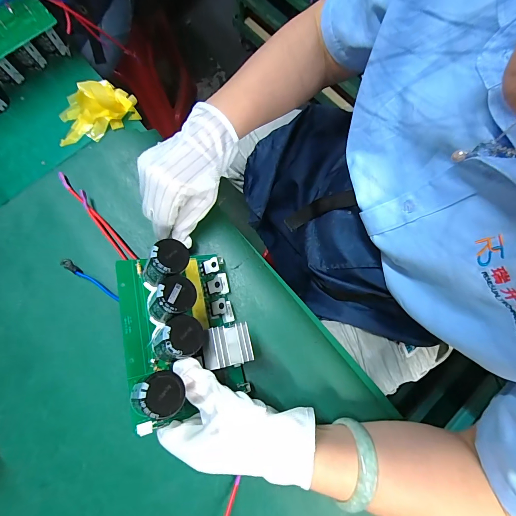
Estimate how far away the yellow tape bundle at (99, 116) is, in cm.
39.1
